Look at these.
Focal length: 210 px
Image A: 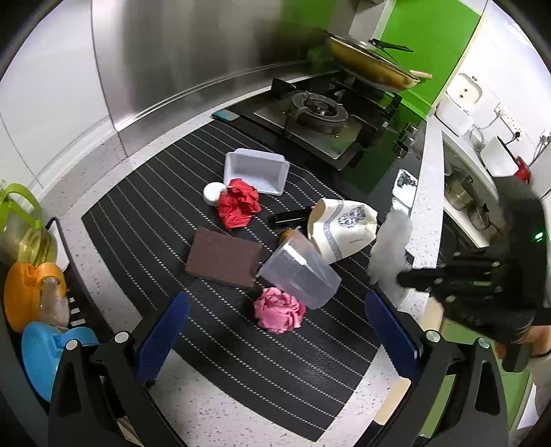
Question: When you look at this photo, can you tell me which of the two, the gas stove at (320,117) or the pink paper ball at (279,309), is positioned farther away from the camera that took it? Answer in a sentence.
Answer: The gas stove is farther.

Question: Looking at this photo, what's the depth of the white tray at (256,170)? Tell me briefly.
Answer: Roughly 10.8 inches.

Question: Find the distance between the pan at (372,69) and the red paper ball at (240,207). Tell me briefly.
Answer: roughly 21.7 inches

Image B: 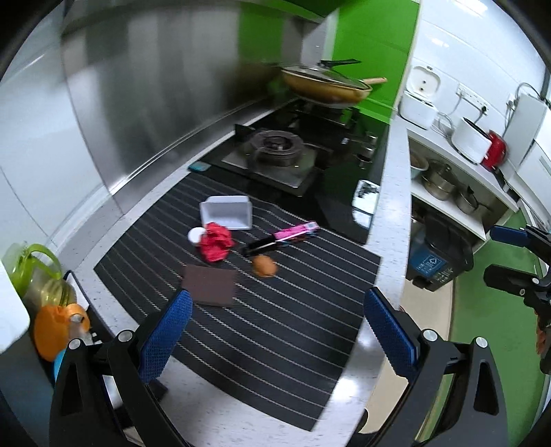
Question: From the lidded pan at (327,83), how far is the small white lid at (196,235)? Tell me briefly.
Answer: Close to 21.8 inches.

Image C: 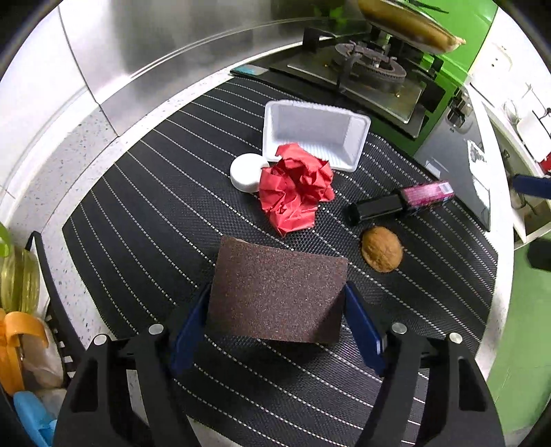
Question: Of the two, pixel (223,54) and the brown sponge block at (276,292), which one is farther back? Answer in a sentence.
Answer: Pixel (223,54) is the more distant one.

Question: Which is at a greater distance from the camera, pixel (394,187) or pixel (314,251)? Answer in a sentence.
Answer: That would be pixel (394,187).

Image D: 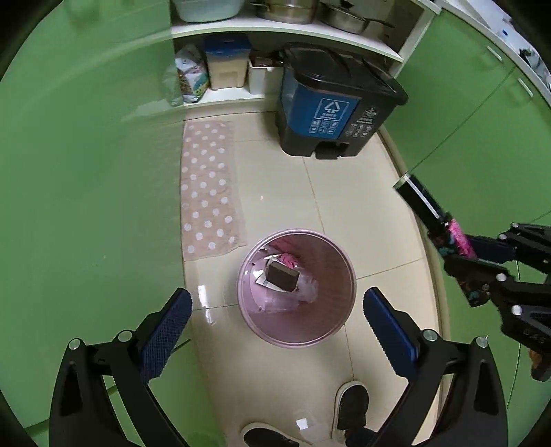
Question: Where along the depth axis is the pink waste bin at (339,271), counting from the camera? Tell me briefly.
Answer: Roughly 15.7 inches from the viewpoint.

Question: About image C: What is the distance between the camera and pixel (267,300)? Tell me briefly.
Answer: Approximately 4.0 inches.

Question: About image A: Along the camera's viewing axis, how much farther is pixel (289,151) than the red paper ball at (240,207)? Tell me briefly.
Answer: About 3.8 inches further away.

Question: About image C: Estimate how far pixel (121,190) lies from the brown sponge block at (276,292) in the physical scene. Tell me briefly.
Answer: Looks like 7.0 inches.

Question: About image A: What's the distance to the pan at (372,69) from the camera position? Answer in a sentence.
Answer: The depth is 16.3 inches.

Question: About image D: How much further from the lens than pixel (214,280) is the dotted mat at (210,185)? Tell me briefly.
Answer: Close to 3.7 inches.

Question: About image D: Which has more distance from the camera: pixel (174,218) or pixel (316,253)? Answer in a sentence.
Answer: My answer is pixel (174,218).

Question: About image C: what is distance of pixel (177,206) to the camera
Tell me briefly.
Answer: 6.2 inches.

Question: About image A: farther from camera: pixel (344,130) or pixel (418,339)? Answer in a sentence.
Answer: Pixel (344,130), it's more distant.

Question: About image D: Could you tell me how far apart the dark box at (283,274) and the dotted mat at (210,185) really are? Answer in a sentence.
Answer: That's roughly 16.4 inches.

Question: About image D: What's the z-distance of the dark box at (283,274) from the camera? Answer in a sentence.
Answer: It's roughly 19.5 inches from the lens.

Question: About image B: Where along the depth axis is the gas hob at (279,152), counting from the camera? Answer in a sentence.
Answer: It's 17.4 inches away.

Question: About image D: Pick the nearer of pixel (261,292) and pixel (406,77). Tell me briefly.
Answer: Pixel (261,292), I think.

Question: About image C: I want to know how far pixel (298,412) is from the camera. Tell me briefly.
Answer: Around 4.2 inches.

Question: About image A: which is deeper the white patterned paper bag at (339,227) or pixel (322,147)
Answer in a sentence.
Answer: Pixel (322,147) is the farther one.

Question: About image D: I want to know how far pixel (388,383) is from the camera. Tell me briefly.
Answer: Roughly 22.3 inches from the viewpoint.

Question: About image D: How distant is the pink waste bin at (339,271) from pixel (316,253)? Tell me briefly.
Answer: Just about 2.6 inches.

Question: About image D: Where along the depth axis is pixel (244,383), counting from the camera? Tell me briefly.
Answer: Roughly 20.5 inches.

